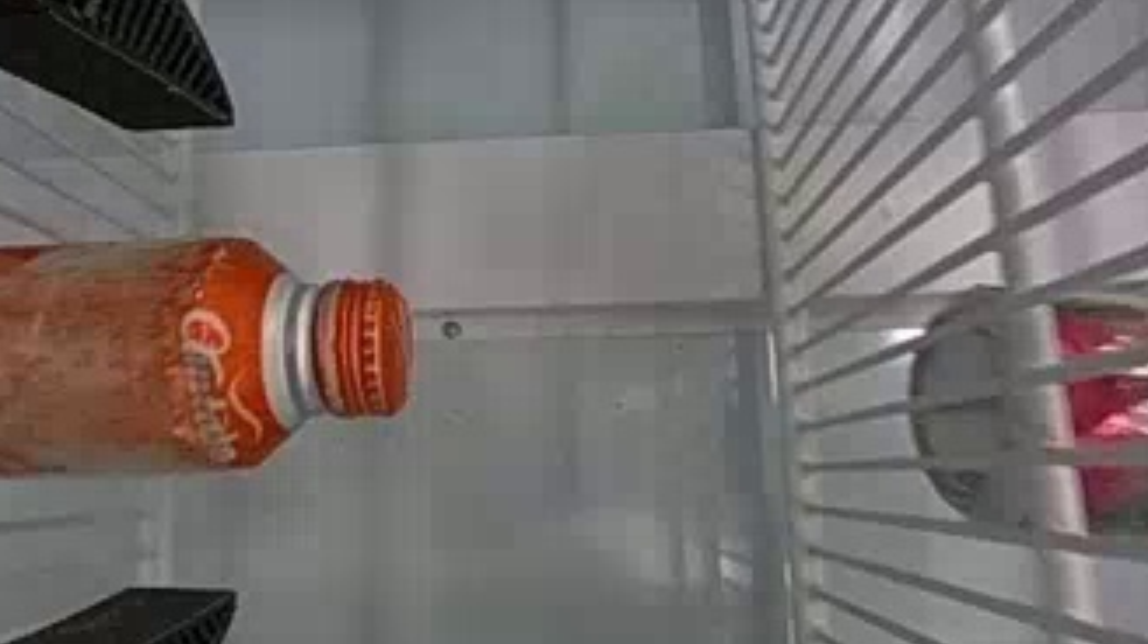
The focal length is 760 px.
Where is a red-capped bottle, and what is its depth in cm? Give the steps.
Pixel: (117, 358)
Opposite edges: (143, 242), (151, 470)
Span in the image = sqrt((151 - 143)^2 + (470 - 242)^2) = 228 px
True span: about 5.9 cm
Distance from the camera = focal length * true span / span in the image = 760 * 5.9 / 228 = 19.7 cm
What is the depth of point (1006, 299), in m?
0.17
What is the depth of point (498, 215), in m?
0.36
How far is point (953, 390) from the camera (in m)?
0.20
